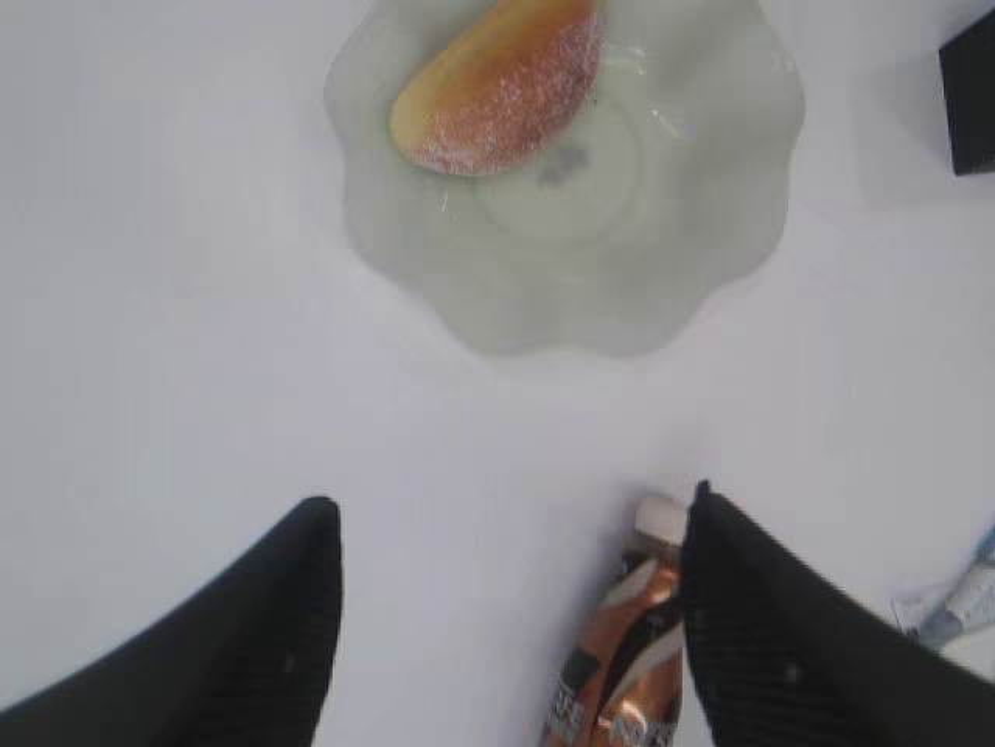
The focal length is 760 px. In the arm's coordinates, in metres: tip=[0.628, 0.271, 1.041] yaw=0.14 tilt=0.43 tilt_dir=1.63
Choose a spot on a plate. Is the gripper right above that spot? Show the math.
Plate: pixel (593, 248)
Where the gripper would land: (484, 442)
Offset right in the picture: about 0.056 m
Offset up in the picture: about 0.100 m
Picture right, in the arm's axes = (cos(yaw), sin(yaw)) = (cos(0.14), sin(0.14)) = (0.990, 0.140)
Picture up, in the arm's axes = (-sin(yaw), cos(yaw)) = (-0.140, 0.990)
Move = offset right * picture right + offset up * picture up = 0.056 * (0.990, 0.140) + 0.100 * (-0.140, 0.990) = (0.041, 0.107) m
Goal = tip + move = (0.628, 0.271) + (0.041, 0.107) = (0.669, 0.378) m
Distance to move = sqrt(0.041^2 + 0.107^2) = 0.115 m
Lined up (within 0.02 m)? 0.115 >= 0.02, so no
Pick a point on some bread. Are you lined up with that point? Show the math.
Bread: pixel (509, 84)
Where the gripper would land: (484, 442)
Offset right in the picture: about 0.008 m
Offset up in the picture: about 0.159 m
Picture right, in the arm's axes = (cos(yaw), sin(yaw)) = (cos(0.14), sin(0.14)) = (0.990, 0.140)
Picture up, in the arm's axes = (-sin(yaw), cos(yaw)) = (-0.140, 0.990)
Move = offset right * picture right + offset up * picture up = 0.008 * (0.990, 0.140) + 0.159 * (-0.140, 0.990) = (-0.014, 0.159) m
Goal = tip + move = (0.628, 0.271) + (-0.014, 0.159) = (0.614, 0.430) m
Distance to move = sqrt((-0.014)^2 + 0.159^2) = 0.160 m
Lined up (within 0.02 m)? 0.160 >= 0.02, so no
